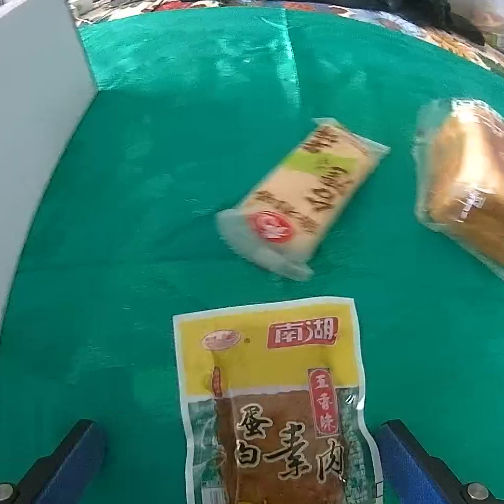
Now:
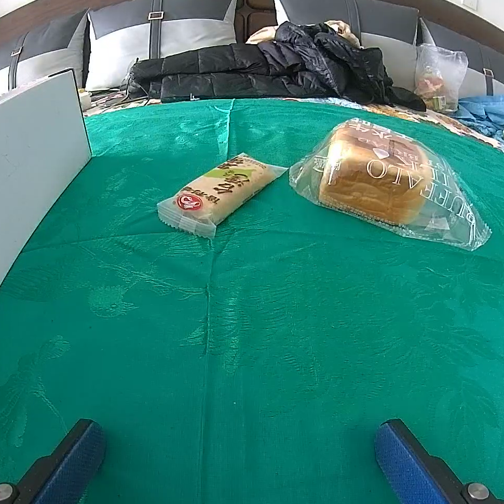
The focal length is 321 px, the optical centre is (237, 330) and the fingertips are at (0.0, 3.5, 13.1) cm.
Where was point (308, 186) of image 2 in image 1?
[421, 192]
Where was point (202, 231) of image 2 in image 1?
[290, 273]
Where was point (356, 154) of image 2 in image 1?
[501, 187]
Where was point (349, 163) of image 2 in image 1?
[493, 200]
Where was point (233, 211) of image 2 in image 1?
[329, 233]
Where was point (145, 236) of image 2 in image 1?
[195, 267]
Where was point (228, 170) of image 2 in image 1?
[320, 157]
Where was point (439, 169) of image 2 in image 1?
out of view
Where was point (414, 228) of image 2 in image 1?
out of view
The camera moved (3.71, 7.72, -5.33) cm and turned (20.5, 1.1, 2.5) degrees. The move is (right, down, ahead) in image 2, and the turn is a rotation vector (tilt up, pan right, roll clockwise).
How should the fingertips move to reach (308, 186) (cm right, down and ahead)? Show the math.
Match in image 1: (421, 192)
Lens distortion: large, but it has little effect on this depth
With the camera's turn undone = (421, 192) rotated by (-20.5, -1.1, -2.5) degrees = (395, 308)
Disparity in y = 308 - 186 = 122 px
Pixels from centre = 308 - 330 = -22 px
Depth = (focal length × move down - pixels from centre × move ahead) / disparity = (321 × 7.72 - (-22) × (-5.33)) / 122 = (2478.12 - 117.26) / 122 = 2360.86 / 122 = 19.4 cm
Right of the camera ≈ 4.7 cm
Down from the camera ≈ -9.5 cm
Offset = (right, down, depth) - fingertips = (4.7, -9.5, 19.4) - (0.0, 3.5, 13.1) = (4.7, -13.0, 6.3) cm
If I closed now, would that point be between the fingertips? no
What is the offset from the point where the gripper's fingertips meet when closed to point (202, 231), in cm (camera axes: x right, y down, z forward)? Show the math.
Match in image 1: (290, 273)
Lens distortion: small
With the camera's turn undone = (290, 273) rotated by (-20.5, -1.1, -2.5) degrees = (284, 387)
Disparity in y = 387 - 231 = 156 px
Pixels from centre = 387 - 330 = 57 px
Depth = (focal length × move down - pixels from centre × move ahead) / disparity = (321 × 7.72 - 57 × (-5.33)) / 156 = (2478.12 - (-303.81)) / 156 = 2781.93 / 156 = 17.8 cm
Right of the camera ≈ -2.0 cm
Down from the camera ≈ -5.7 cm
Offset = (right, down, depth) - fingertips = (-2.0, -5.7, 17.8) - (0.0, 3.5, 13.1) = (-2.0, -9.2, 4.7) cm
If I closed now, would that point be between the fingertips? no
